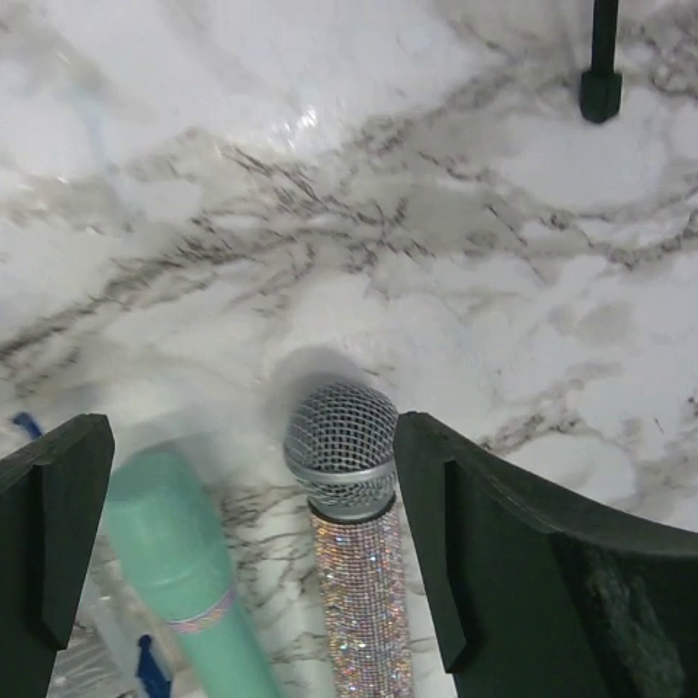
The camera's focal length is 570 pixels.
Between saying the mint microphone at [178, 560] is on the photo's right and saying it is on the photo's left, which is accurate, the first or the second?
The second

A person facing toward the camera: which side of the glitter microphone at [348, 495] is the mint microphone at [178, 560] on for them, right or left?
Right

